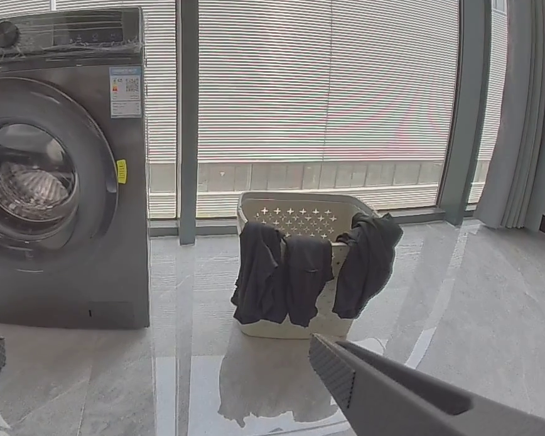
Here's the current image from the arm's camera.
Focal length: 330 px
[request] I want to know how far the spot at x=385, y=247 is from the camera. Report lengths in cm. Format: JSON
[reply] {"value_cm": 81.1}
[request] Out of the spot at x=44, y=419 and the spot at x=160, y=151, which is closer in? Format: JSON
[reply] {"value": "spot at x=44, y=419"}
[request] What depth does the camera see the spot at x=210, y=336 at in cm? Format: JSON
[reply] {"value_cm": 90.5}
